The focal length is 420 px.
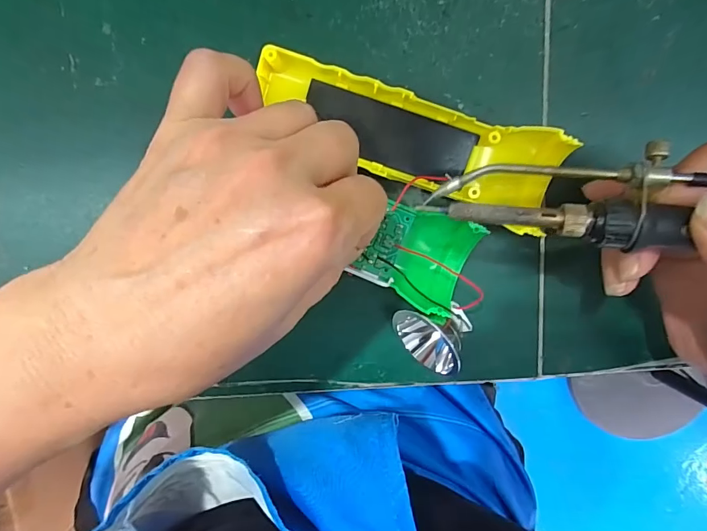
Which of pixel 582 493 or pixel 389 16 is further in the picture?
pixel 582 493

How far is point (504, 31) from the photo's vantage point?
0.723 ft

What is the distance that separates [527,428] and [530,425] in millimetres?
13

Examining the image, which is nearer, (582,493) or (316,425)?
(316,425)

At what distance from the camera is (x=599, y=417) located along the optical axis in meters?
1.092

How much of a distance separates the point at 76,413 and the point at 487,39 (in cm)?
24.0

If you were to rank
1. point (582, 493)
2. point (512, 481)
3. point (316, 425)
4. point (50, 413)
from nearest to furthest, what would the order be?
1. point (50, 413)
2. point (316, 425)
3. point (512, 481)
4. point (582, 493)

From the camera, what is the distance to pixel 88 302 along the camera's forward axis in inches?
4.73

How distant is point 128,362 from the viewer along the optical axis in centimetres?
12.1

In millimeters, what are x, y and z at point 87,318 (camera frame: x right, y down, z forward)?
(-75, 15, 119)

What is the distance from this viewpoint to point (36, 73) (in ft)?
0.713

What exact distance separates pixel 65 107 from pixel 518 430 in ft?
4.110

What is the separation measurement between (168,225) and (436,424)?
0.799 ft

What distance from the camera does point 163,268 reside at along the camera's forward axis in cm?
12.3

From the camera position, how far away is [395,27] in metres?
0.219

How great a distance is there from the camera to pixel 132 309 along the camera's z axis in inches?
4.76

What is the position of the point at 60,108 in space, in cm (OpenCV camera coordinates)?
(-15.4, -8.2, 22.2)

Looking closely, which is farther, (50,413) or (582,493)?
(582,493)

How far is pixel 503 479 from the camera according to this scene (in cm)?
31.1

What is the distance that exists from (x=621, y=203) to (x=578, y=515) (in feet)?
4.192

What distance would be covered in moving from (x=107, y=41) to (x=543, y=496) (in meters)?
1.378

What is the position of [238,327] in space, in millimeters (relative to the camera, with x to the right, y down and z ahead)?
(-34, 19, 127)

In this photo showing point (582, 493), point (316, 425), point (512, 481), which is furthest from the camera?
point (582, 493)
